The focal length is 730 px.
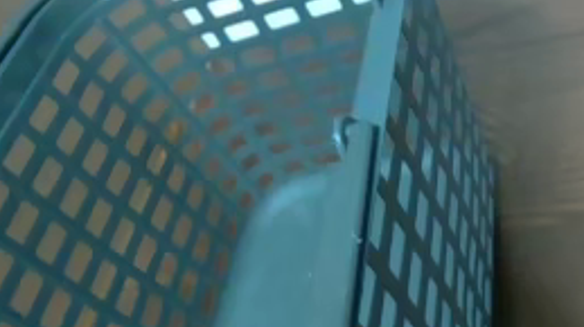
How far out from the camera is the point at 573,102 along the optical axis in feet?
1.977

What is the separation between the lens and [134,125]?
59.8cm

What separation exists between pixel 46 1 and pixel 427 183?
1.028ft

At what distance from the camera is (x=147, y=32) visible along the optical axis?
59.2 cm

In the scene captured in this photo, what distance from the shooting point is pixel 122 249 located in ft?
1.852

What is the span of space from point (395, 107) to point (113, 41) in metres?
0.306

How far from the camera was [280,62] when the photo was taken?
0.593m

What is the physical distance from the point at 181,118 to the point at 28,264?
19.2 cm

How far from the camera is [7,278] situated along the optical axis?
18.55 inches

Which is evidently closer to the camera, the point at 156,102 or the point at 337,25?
the point at 337,25

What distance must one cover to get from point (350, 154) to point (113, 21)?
35.7 cm

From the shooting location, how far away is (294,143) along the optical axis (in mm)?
666

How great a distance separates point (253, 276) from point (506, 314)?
0.234 meters

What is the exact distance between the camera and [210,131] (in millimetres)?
657

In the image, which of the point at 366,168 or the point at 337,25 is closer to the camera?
the point at 366,168

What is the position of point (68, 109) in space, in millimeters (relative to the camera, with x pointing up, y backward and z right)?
(37, -545, -147)

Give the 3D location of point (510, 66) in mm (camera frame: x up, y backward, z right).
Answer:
(93, -675, 209)

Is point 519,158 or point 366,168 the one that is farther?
point 519,158

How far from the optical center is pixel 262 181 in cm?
69.6

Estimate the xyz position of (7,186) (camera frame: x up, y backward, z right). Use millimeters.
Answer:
(-13, -487, -165)

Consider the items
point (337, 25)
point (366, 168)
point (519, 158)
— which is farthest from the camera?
point (519, 158)

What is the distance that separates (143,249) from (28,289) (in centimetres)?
10.4

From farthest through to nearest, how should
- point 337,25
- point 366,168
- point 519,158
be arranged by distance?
1. point 519,158
2. point 337,25
3. point 366,168
